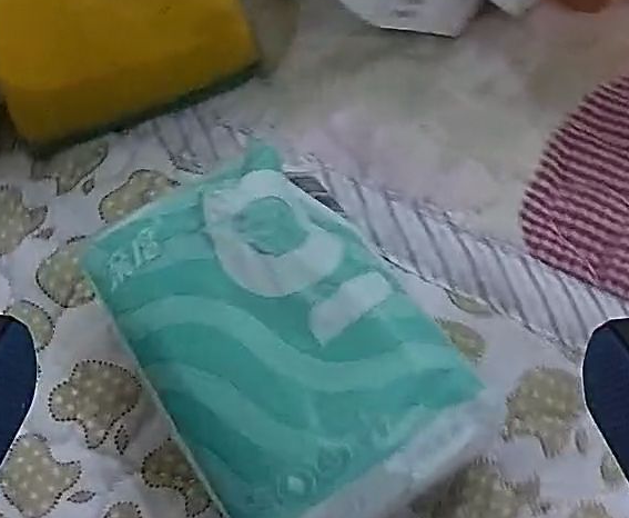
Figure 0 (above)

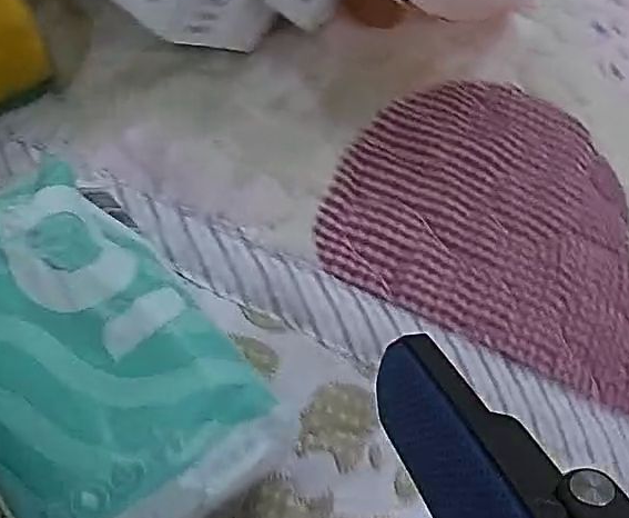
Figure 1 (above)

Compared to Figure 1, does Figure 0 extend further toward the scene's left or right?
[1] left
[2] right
[1] left
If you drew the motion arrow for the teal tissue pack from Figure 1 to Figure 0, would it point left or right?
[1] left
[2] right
[2] right
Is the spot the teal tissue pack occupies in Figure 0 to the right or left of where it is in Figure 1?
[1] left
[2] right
[2] right
